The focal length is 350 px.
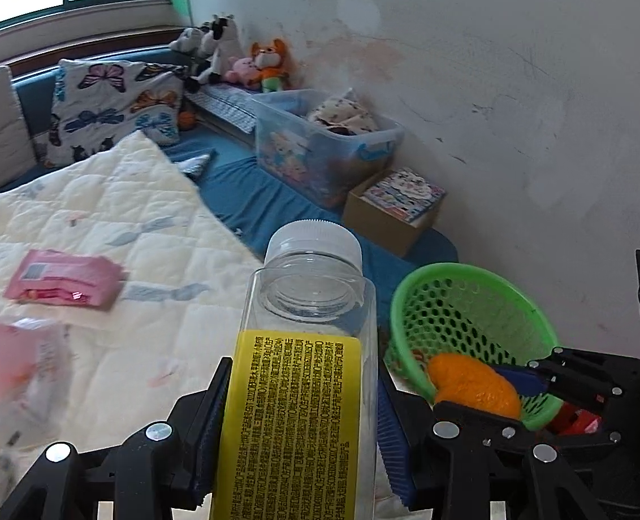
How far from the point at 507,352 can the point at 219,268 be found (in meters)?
0.461

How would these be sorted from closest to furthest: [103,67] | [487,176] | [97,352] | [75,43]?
[97,352], [487,176], [103,67], [75,43]

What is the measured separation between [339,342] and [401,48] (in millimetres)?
1115

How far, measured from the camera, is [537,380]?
178 millimetres

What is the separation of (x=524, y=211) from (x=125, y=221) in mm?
960

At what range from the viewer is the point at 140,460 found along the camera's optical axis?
59mm

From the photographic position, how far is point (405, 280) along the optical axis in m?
0.443

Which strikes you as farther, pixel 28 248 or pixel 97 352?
pixel 28 248

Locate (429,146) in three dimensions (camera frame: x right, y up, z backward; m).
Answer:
(0.345, 0.358, -1.016)

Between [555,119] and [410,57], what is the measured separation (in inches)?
18.67

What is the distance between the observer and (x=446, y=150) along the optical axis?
97.8cm

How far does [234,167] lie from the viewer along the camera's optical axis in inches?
45.45

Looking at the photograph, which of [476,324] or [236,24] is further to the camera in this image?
[236,24]

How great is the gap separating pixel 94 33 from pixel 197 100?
1.019 m

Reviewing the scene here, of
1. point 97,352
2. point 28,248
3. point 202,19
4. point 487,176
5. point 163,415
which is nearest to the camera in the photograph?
point 163,415

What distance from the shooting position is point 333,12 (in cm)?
103.4

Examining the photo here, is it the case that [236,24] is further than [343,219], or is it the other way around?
[236,24]

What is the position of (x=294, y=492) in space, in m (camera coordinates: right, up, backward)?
(-0.005, -0.055, -0.070)

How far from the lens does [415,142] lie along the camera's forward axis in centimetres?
104.7

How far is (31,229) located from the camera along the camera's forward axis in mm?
334

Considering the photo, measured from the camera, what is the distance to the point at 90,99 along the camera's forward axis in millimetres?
1084

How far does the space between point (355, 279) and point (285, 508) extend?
7.8 centimetres

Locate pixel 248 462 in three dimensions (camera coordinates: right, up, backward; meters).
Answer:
(-0.017, -0.049, -0.074)
